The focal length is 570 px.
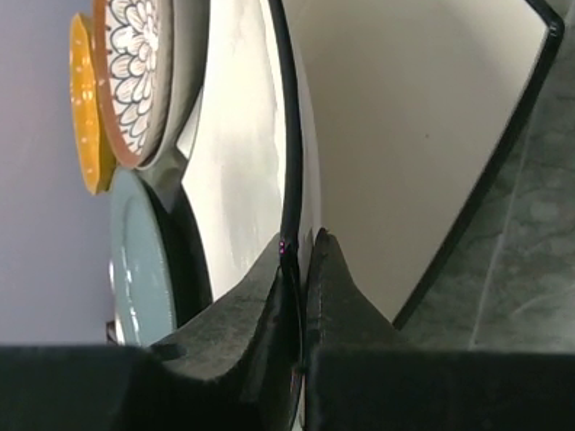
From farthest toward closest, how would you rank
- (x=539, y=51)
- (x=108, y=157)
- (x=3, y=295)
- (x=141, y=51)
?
(x=3, y=295), (x=108, y=157), (x=141, y=51), (x=539, y=51)

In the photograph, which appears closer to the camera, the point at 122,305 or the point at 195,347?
the point at 195,347

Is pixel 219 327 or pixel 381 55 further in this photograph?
pixel 381 55

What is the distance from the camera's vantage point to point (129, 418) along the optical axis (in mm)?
37

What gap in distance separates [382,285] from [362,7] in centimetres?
11.2

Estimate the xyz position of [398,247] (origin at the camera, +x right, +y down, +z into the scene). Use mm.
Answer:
(43, 12, 218)

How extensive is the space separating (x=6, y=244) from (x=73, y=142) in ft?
0.501

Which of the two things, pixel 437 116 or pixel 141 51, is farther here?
pixel 141 51

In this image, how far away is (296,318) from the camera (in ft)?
0.354

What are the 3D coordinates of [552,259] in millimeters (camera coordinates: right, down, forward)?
(82, 13, 171)

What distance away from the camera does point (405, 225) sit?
0.700 feet

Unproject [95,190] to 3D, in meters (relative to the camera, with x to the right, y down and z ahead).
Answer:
(-0.211, -0.028, 0.643)

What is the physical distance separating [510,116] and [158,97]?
0.832ft

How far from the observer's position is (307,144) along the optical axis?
142mm

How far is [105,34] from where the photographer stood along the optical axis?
0.505 m

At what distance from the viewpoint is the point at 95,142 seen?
0.685 metres

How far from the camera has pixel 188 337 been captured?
0.269ft

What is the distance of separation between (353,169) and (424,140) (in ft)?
0.155

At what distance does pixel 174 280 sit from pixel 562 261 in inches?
11.35

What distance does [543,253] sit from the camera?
0.174 m

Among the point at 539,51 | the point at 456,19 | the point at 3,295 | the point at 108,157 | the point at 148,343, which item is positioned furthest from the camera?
the point at 3,295

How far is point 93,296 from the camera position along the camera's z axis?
0.799 m
